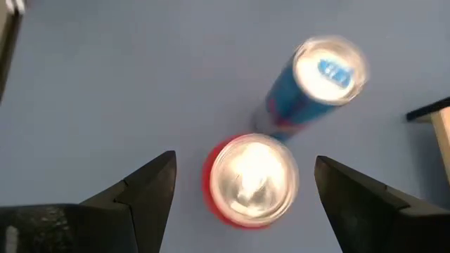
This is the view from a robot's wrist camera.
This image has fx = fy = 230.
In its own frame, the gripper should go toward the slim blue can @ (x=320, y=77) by 5.4 centimeters right and 3.3 centimeters up.
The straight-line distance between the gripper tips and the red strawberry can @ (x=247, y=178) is 3.8 centimeters.
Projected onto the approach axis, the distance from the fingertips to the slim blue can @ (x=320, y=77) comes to 6.5 centimeters.
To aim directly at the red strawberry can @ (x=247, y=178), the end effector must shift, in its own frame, down.
